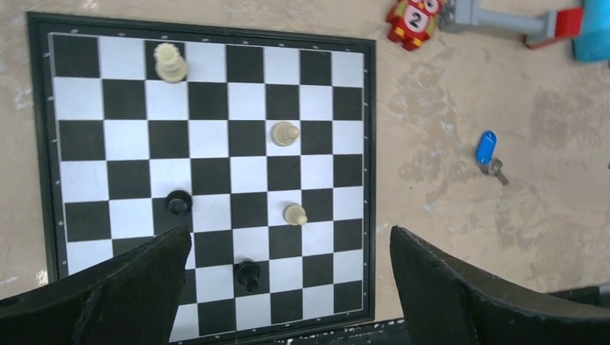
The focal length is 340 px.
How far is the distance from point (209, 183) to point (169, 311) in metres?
0.215

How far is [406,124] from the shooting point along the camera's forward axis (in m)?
0.411

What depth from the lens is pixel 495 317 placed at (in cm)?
6.6

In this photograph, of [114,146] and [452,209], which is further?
[452,209]

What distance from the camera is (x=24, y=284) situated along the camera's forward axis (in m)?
0.308

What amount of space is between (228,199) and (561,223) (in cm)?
48.9

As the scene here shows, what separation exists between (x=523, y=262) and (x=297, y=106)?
1.319 ft

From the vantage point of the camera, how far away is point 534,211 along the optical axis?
1.584 ft

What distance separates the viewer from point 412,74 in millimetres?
408

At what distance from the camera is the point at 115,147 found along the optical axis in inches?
12.00

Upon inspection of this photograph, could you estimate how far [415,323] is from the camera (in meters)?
0.113

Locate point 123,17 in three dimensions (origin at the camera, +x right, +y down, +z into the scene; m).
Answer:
(-0.168, -0.144, 0.316)

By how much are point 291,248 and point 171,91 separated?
0.193 metres

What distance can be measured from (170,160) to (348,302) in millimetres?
244

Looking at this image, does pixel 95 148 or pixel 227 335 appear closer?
pixel 95 148

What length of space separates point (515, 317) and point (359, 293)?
1.137ft

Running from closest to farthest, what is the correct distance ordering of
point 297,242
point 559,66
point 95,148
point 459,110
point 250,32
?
point 95,148 → point 250,32 → point 297,242 → point 459,110 → point 559,66

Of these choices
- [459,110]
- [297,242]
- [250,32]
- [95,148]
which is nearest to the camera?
[95,148]

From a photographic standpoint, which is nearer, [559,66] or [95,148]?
[95,148]

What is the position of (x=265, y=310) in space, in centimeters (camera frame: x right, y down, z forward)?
(-4.2, 14.5, 35.6)

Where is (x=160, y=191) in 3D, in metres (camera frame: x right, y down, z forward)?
(-0.135, 0.018, 0.318)

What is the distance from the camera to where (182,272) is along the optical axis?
5.37 inches

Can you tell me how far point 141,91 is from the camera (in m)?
0.308
